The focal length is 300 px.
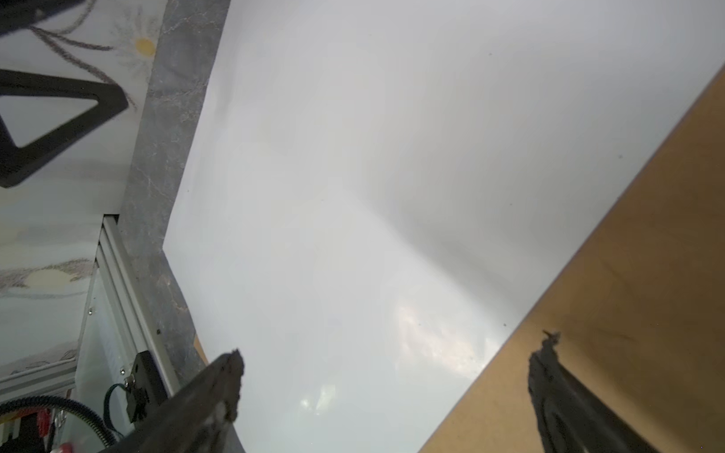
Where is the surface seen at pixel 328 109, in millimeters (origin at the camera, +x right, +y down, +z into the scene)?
(-19, -66, 175)

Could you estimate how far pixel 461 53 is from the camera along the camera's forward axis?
0.407 feet

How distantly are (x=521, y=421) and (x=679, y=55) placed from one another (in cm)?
13.1

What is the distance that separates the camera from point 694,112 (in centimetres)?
8.2

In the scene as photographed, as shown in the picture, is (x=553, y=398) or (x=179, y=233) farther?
(x=179, y=233)

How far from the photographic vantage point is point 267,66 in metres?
0.212

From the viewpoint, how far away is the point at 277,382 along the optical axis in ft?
0.714

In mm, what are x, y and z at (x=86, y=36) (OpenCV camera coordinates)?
(-306, -199, 341)

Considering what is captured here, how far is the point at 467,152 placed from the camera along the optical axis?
126 millimetres

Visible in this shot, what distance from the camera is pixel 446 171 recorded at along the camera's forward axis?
13.2cm

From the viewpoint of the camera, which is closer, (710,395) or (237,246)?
(710,395)

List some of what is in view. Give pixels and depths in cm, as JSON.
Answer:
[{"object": "brown backing panel", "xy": [683, 290], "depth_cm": 8.8}]

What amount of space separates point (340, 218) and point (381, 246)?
31 mm

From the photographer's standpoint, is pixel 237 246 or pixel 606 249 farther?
pixel 237 246

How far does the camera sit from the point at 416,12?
5.36 inches

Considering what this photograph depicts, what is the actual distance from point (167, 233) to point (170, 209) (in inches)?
0.95

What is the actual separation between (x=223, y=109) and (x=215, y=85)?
2.7 centimetres

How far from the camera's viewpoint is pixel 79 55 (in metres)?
0.348
